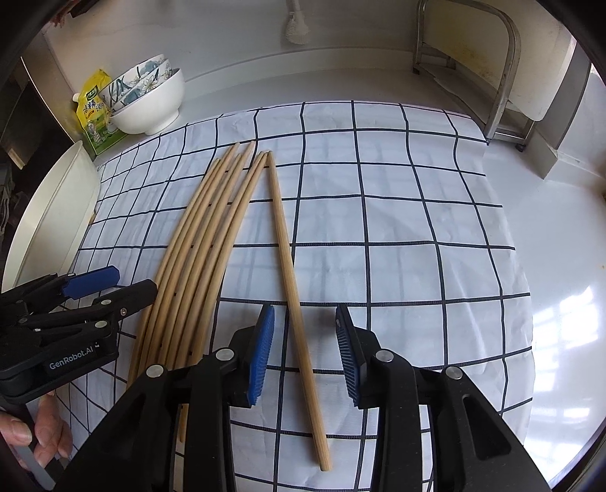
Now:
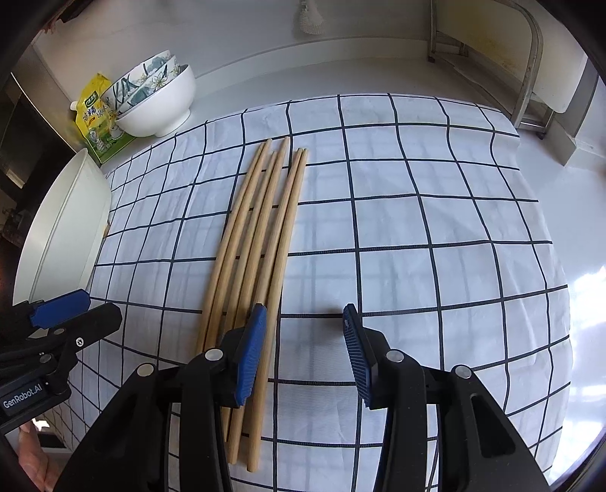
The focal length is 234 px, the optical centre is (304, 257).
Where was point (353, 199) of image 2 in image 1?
[299, 198]
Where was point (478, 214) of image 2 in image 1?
[426, 216]
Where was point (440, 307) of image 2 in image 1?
[370, 303]
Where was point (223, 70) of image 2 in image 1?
[212, 75]
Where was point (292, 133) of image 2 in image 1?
[257, 138]
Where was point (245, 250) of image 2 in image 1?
[198, 240]
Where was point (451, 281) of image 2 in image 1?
[384, 278]
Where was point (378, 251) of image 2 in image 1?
[313, 246]
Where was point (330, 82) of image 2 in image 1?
[308, 91]
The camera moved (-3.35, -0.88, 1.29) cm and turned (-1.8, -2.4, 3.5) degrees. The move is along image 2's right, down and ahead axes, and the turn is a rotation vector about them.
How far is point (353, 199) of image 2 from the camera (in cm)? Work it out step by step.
Match in image 1: (299, 198)
Lens distortion: small
With the camera's turn undone = (299, 198) rotated by (1.8, 2.4, -3.5) degrees = (305, 190)
Parallax in x = 305 - 353 = -48 px
Pixels from centre = 305 - 304 = 1 px
Depth = (focal length * move right - pixels from centre * move ahead) / parallax = (234 * (-3.35) - 1 * 1.29) / (-48) = (-783.9 - 1.29) / (-48) = -785.19 / (-48) = 16.4 cm
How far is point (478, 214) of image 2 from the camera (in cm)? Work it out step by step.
Match in image 1: (426, 216)
Lens distortion: too large to triangulate
Depth ~ 13.0 cm
